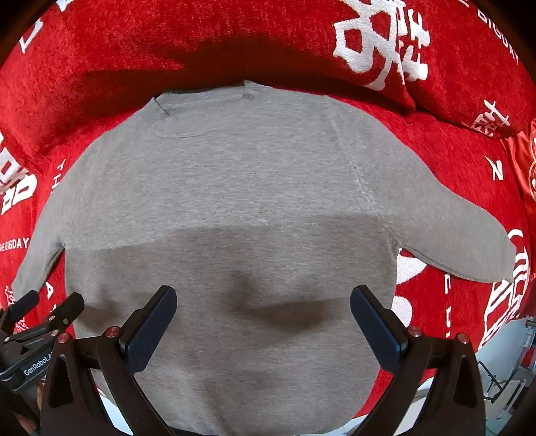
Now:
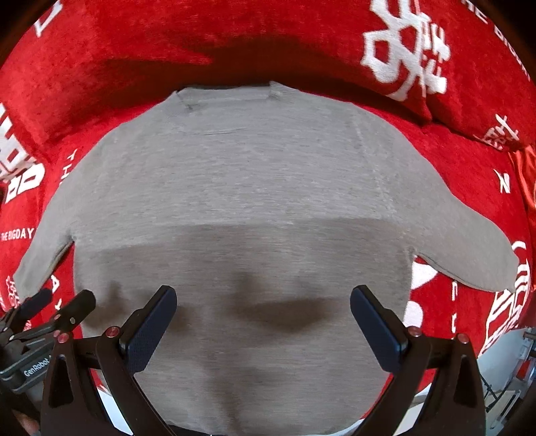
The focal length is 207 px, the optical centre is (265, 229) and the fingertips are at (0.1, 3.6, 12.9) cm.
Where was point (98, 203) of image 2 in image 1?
[84, 210]
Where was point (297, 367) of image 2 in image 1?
[285, 367]
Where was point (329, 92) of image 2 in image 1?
[304, 86]
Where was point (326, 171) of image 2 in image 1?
[300, 166]
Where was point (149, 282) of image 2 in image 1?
[130, 284]
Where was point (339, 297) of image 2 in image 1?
[320, 295]
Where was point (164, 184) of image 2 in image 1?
[143, 188]
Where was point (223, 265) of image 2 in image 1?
[198, 265]
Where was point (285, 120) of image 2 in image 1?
[259, 118]
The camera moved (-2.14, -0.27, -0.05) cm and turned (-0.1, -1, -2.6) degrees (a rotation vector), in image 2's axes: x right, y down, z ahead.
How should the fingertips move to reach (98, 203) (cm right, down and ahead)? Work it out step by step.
In image 1: (84, 210)
Lens distortion: too large to triangulate
Estimated depth ≈ 21.1 cm
Right of the camera ≈ -22.8 cm
Down from the camera ≈ -3.6 cm
From the fingertips = (right, down, depth) - fingertips = (-22.8, -3.6, 21.1) - (0.1, 3.6, 12.9) = (-22.9, -7.2, 8.2) cm
Between the fingers? no
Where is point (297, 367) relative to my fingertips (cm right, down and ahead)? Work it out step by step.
In image 1: (285, 367)
Lens distortion: too large to triangulate
Estimated depth ≈ 16.4 cm
Right of the camera ≈ 3.0 cm
Down from the camera ≈ 13.3 cm
From the fingertips = (right, down, depth) - fingertips = (3.0, 13.3, 16.4) - (0.1, 3.6, 12.9) = (2.9, 9.7, 3.5) cm
Between the fingers? no
